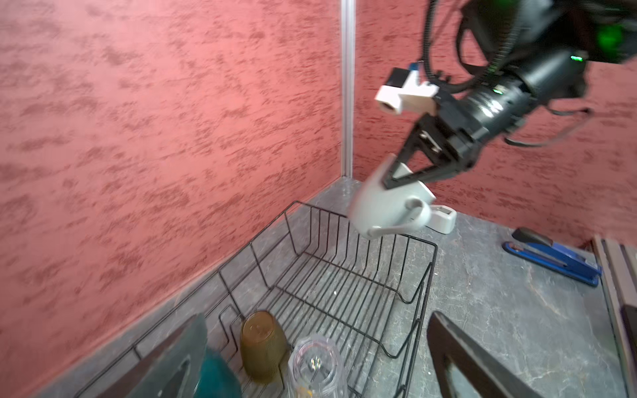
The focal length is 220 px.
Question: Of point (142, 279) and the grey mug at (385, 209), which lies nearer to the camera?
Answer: the grey mug at (385, 209)

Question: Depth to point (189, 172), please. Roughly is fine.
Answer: around 48 cm

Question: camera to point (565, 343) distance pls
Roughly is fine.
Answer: around 38 cm

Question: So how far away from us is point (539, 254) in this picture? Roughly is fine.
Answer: around 51 cm

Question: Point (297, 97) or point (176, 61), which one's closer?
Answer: point (176, 61)

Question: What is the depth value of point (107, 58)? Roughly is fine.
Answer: around 34 cm

